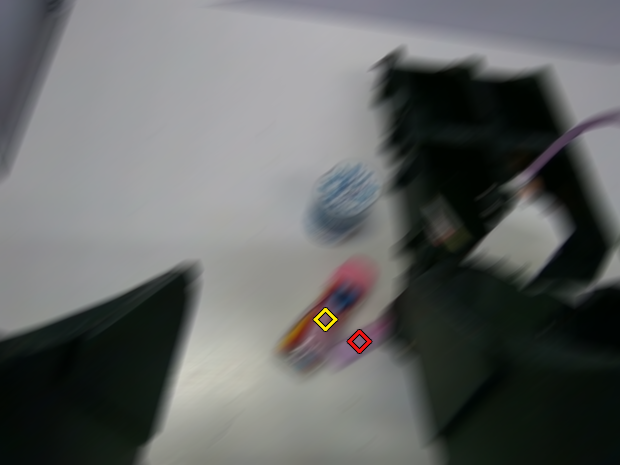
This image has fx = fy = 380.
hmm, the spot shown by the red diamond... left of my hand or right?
Right for the spot shown by the red diamond.
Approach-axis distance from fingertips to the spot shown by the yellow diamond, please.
The spot shown by the yellow diamond: 9.3 centimeters.
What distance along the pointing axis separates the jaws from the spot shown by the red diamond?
Roughly 8.7 centimeters.
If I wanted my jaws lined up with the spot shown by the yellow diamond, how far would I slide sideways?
Probably 2.0 centimeters to the right.
